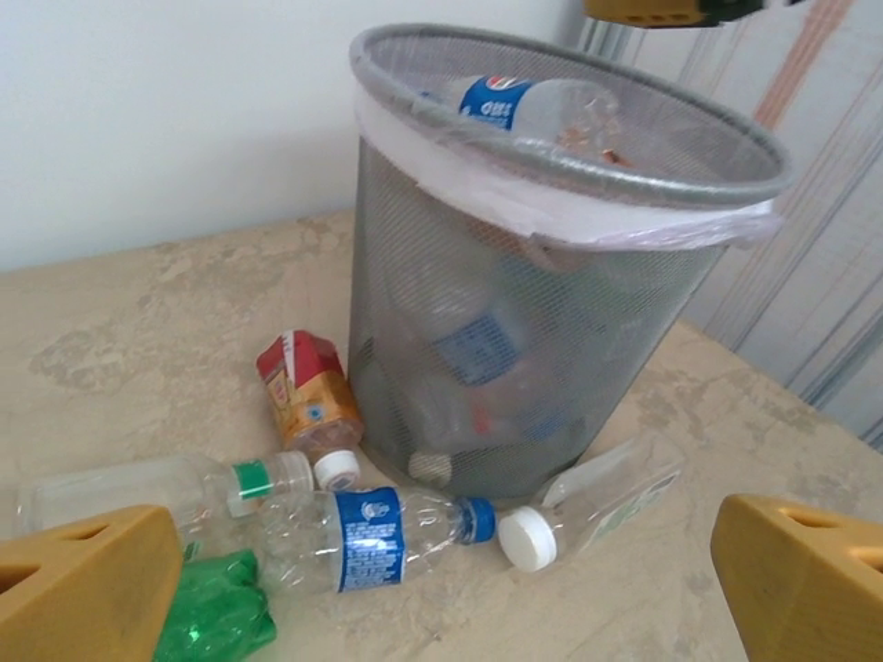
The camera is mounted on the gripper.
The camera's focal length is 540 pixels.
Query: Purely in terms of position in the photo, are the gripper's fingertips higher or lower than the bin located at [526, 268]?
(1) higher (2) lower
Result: 2
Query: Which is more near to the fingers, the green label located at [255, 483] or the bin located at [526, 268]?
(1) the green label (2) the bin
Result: 2
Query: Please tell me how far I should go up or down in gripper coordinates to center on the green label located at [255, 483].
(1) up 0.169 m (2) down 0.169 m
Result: 2
